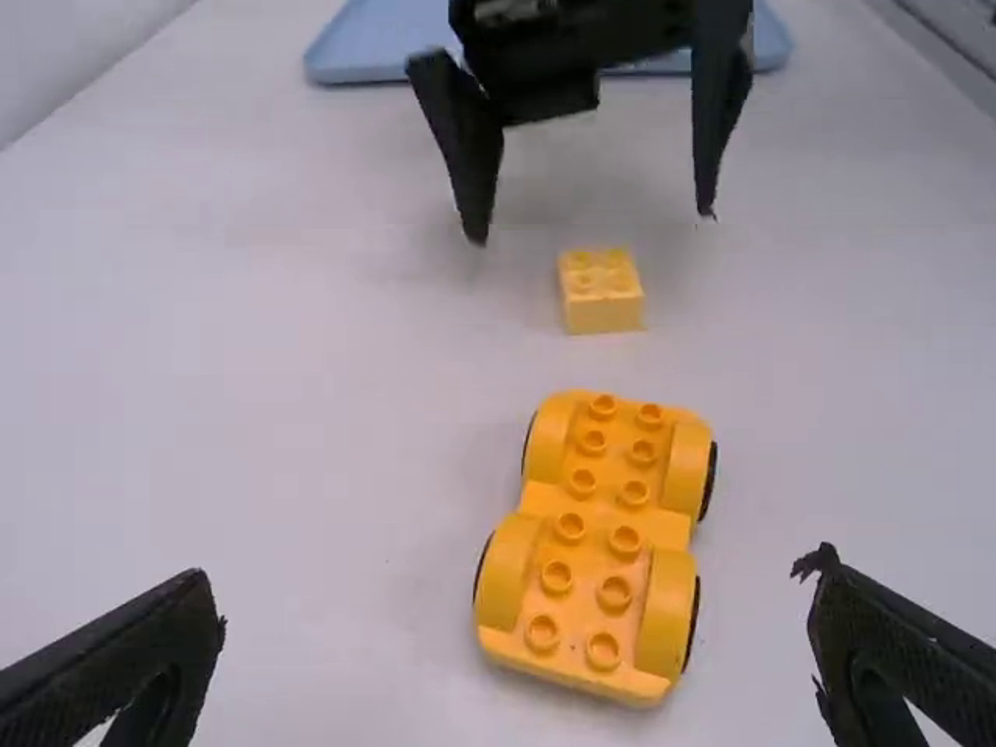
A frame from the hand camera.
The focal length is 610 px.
### In this wrist-cam shot, is the block at [599, 280] right of the fingers?
yes

### Looking down the gripper's axis, how far ahead of the tips is the block at [599, 280]? Use a full sentence.
The fingertips would draw level with the block at [599, 280] after a forward move of 187 millimeters.

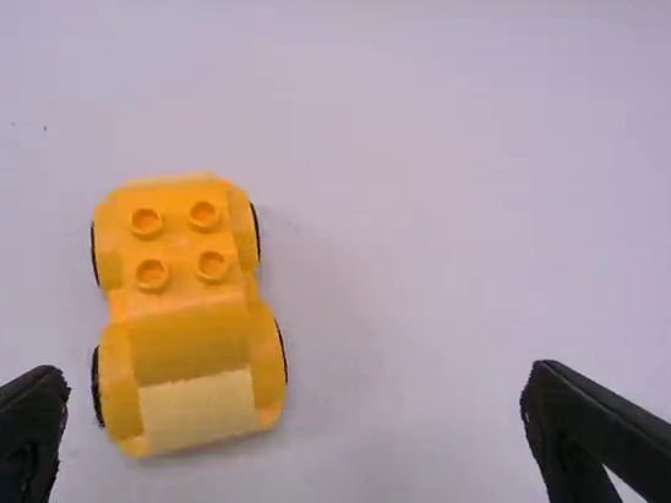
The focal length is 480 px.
### In this wrist-cam shot, is the yellow vehicle right of the fingers?
no

### Looking down the gripper's axis, how far ahead of the tips is the yellow vehicle? Use a full sentence.
The fingertips would draw level with the yellow vehicle after a forward move of 35 millimeters.

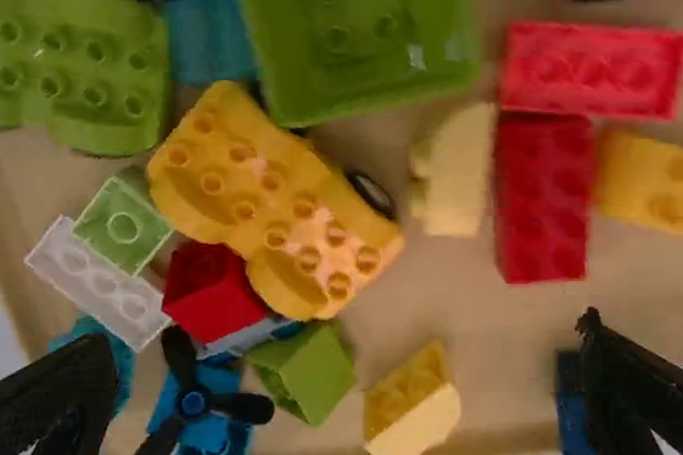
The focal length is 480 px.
### In this wrist-cam shot, is the yellow block at [235, 183] right of the fingers?
no

### Looking down the gripper's axis, how far ahead of the tips is the yellow block at [235, 183]? Use a full sentence.
The fingertips would draw level with the yellow block at [235, 183] after a forward move of 91 millimeters.

